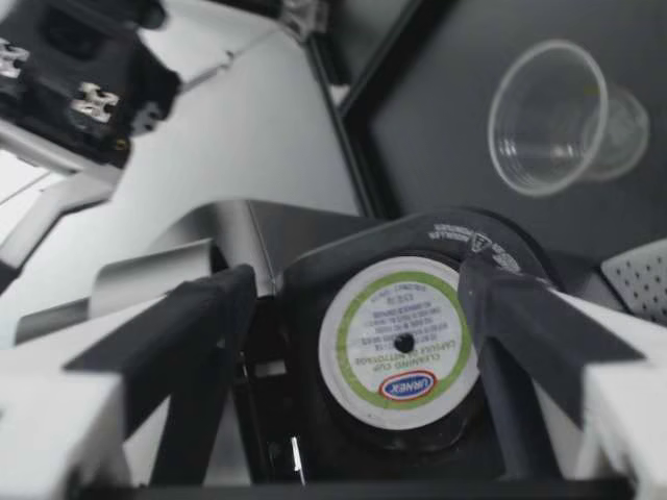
the surface at (290, 180) vs the surface at (572, 38) farther	the surface at (290, 180)
the surface at (92, 173)-the surface at (293, 27) closer to camera	the surface at (92, 173)
the surface at (582, 115) observed depth	46 cm
distance from camera to the surface at (293, 179)	69 cm
measured depth of the surface at (212, 169)	65 cm
